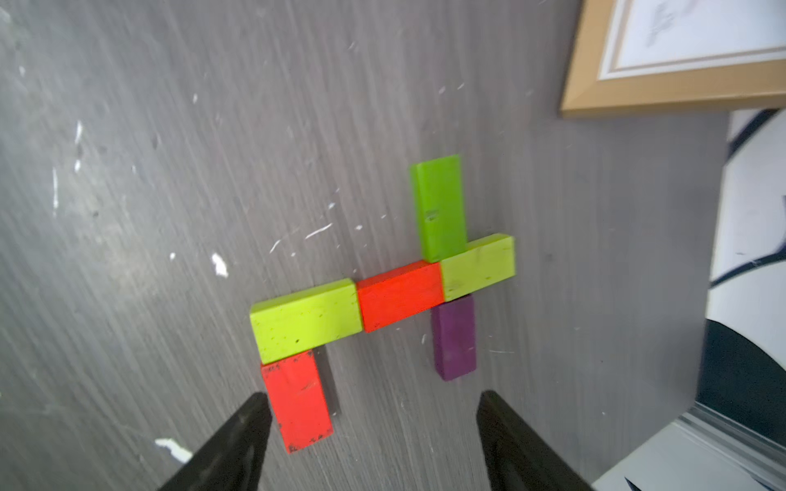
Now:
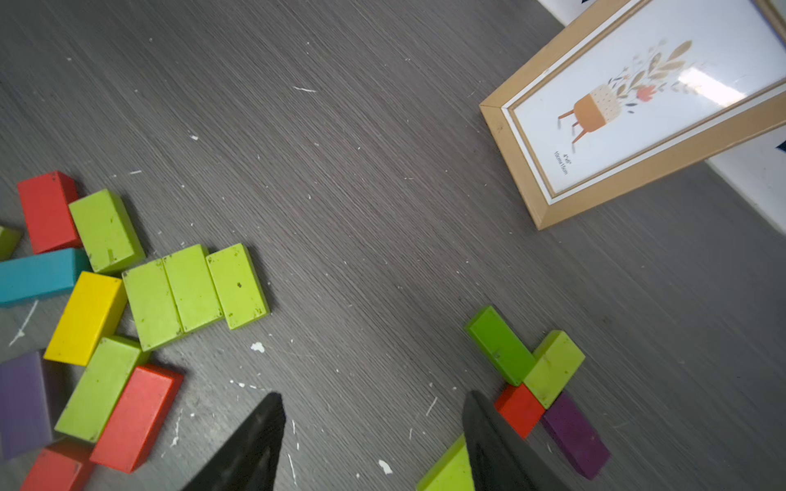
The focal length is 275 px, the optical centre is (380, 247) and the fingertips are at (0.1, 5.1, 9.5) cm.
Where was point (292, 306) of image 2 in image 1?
out of view
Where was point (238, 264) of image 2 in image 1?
out of view
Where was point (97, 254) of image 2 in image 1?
out of view
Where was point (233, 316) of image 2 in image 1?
out of view
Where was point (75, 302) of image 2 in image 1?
out of view
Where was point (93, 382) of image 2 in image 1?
out of view
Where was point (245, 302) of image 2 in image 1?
out of view
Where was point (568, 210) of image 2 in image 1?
[615, 97]
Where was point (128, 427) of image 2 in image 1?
out of view
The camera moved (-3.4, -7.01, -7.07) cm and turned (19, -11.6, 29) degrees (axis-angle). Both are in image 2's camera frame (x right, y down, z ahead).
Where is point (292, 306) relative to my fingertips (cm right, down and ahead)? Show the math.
Match in image 1: out of view, so can't triangulate
Estimated depth ≈ 23.3 cm
Right of the camera ≈ -7.4 cm
Down from the camera ≈ 4.6 cm
From the fingertips = (right, down, depth) − fingertips = (-7.4, 4.6, 23.3) − (0.1, 5.1, 9.5) = (-7.5, -0.5, 13.8) cm
Between the fingers? no
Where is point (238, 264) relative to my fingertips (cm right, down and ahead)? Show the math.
Match in image 1: out of view, so can't triangulate
Estimated depth ≈ 22.2 cm
Right of the camera = (x − centre x) × depth / focal length = (238 − 380) × 22.2 / 275 = -11.5 cm
Down from the camera = (y − centre y) × depth / focal length = (264 − 247) × 22.2 / 275 = 1.4 cm
From the fingertips = (right, down, depth) − fingertips = (-11.5, 1.4, 22.2) − (0.1, 5.1, 9.5) = (-11.6, -3.7, 12.7) cm
Between the fingers? no
